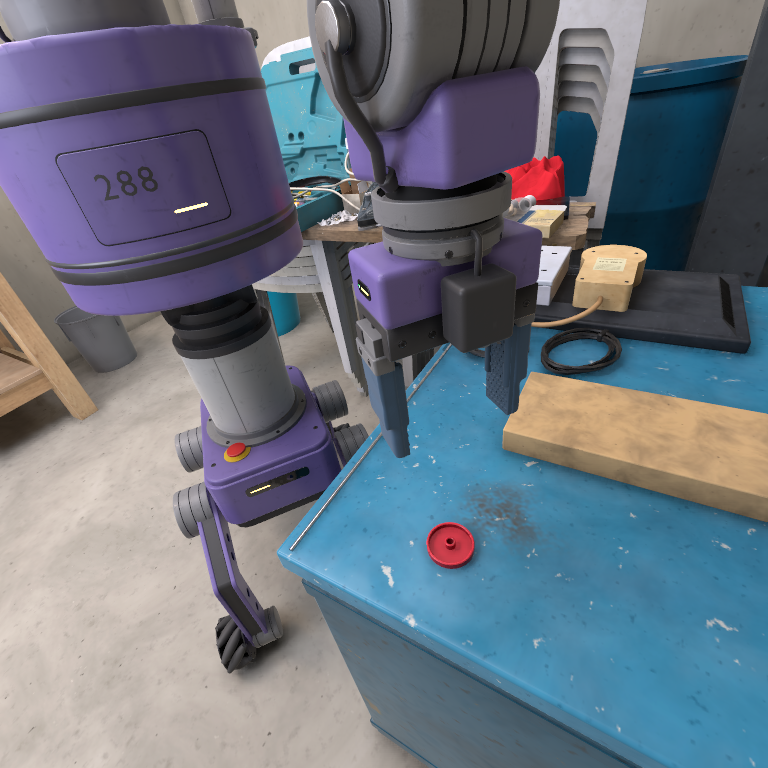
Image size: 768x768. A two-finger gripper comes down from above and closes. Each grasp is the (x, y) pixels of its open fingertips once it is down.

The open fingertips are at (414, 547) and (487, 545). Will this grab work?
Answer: Yes

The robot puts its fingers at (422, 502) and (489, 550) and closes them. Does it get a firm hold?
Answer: No

